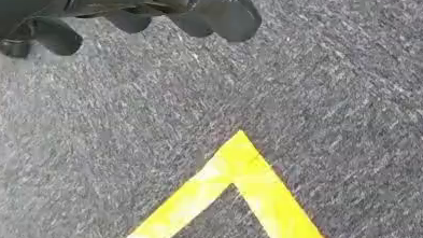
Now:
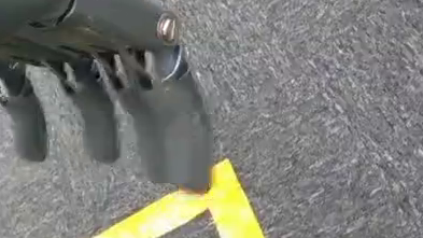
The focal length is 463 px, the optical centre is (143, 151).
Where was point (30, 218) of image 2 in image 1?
[63, 232]
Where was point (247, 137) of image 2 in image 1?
[255, 104]
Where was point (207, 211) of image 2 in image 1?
[231, 185]
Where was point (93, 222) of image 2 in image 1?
[123, 222]
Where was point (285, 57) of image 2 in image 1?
[276, 18]
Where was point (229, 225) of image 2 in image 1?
[256, 194]
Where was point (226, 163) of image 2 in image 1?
[240, 134]
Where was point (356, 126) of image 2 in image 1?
[361, 67]
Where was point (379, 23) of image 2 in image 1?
out of view
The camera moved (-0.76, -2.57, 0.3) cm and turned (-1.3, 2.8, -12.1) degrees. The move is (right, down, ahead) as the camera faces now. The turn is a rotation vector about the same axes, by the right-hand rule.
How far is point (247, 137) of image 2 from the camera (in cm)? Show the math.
Same point in image 1: (255, 104)
Lens distortion: small
With the camera's turn undone = (255, 104) rotated by (1.3, -2.8, 12.1) degrees = (240, 116)
Shift in y = 116 - 137 = -21 px
Pixels from centre = 116 - 151 = -35 px
Depth = (focal length × move down - pixels from centre × move ahead) / shift = (463 × (-2.57) - (-35) × 0.3) / (-21) = (-1189.91 - (-10.5)) / (-21) = -1179.41 / (-21) = 56.2 cm
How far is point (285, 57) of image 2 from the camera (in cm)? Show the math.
Same point in image 1: (276, 18)
Lens distortion: small
With the camera's turn undone = (276, 18) rotated by (1.3, -2.8, 12.1) degrees = (278, 37)
Shift in y = 37 - 57 = -20 px
Pixels from centre = 37 - 151 = -114 px
Depth = (focal length × move down - pixels from centre × move ahead) / shift = (463 × (-2.57) - (-114) × 0.3) / (-20) = (-1189.91 - (-34.2)) / (-20) = -1155.71 / (-20) = 57.8 cm
